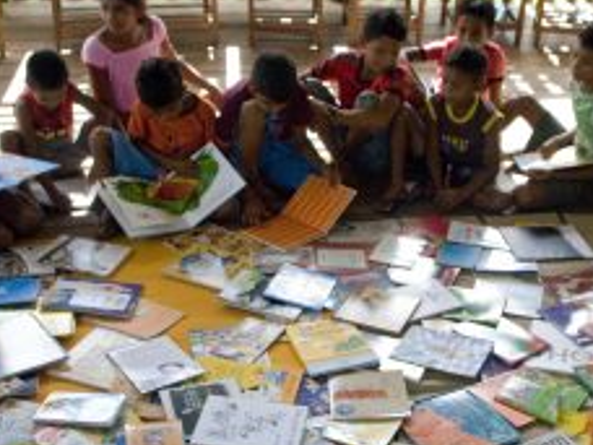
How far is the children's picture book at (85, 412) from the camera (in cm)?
244.1
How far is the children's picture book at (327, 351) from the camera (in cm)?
275.2
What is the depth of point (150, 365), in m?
2.650
